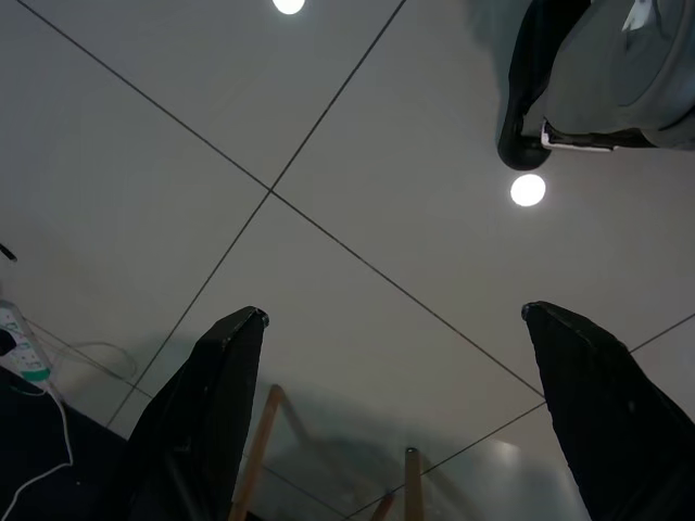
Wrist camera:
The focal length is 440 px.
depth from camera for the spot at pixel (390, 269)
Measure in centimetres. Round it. About 72 centimetres
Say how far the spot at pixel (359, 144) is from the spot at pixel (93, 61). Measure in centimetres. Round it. About 40 centimetres
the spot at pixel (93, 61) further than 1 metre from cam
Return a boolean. False
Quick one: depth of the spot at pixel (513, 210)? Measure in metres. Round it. About 0.64 metres
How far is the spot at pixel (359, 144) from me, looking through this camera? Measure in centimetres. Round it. About 62 centimetres
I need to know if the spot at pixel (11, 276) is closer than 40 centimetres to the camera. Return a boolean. False
